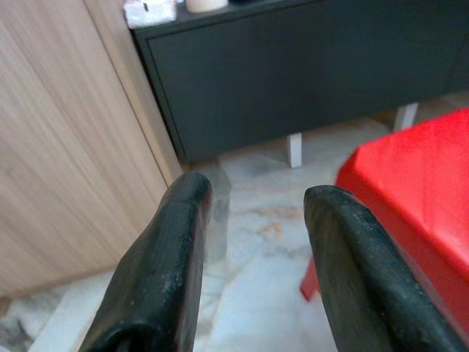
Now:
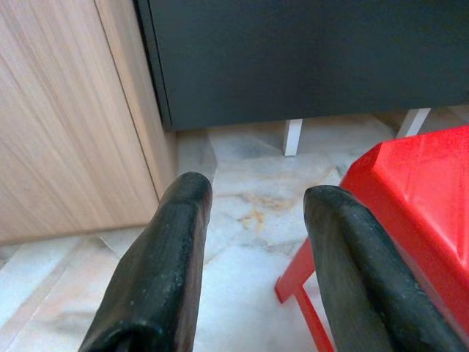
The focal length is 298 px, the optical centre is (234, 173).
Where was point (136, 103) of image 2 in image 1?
[157, 145]
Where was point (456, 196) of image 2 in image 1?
[421, 179]
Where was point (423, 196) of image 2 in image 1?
[395, 183]
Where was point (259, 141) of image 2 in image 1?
[265, 158]
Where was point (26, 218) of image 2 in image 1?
[75, 257]
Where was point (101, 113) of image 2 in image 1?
[130, 158]
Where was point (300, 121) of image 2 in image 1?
[300, 134]
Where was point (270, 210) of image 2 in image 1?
[286, 220]
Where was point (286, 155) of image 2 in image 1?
[293, 167]
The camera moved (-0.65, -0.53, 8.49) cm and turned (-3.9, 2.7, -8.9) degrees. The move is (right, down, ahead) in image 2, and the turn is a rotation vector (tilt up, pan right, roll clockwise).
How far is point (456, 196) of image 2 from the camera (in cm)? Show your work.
In image 1: (421, 179)
Lens distortion: small
Corrected for the turn = (421, 179) rotated by (3.9, -2.7, 8.9) degrees = (400, 186)
Parallax in x = 400 - 456 = -56 px
Pixels from centre = 400 - 234 = 166 px
Depth = (focal length * move right - pixels from centre * move ahead) / parallax = (298 * (-0.65) - 166 * 8.49) / (-56) = (-193.7 - 1409.34) / (-56) = -1603.04 / (-56) = 28.6 cm
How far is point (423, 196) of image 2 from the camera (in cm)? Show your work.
In image 1: (395, 183)
Lens distortion: small
Corrected for the turn = (395, 183) rotated by (3.9, -2.7, 8.9) degrees = (375, 186)
Parallax in x = 375 - 423 = -48 px
Pixels from centre = 375 - 234 = 141 px
Depth = (focal length * move right - pixels from centre * move ahead) / parallax = (298 * (-0.65) - 141 * 8.49) / (-48) = (-193.7 - 1197.09) / (-48) = -1390.79 / (-48) = 29.0 cm
